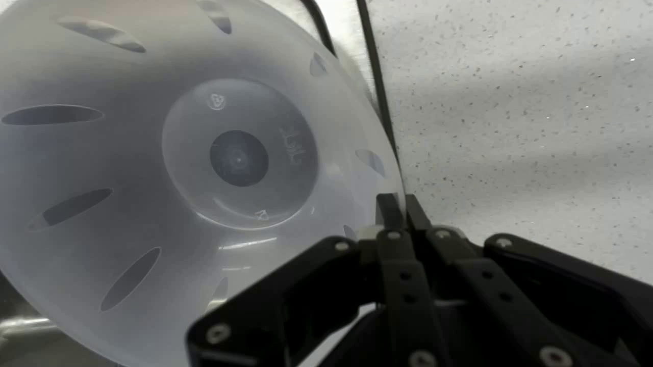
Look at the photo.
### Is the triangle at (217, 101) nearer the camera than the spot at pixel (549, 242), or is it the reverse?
the triangle at (217, 101)

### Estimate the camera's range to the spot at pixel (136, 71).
20.1 cm

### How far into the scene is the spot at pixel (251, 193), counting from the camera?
25.8 cm

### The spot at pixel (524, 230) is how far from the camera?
34.4 cm

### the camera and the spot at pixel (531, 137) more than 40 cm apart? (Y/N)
N

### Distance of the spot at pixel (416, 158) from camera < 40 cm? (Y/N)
Y

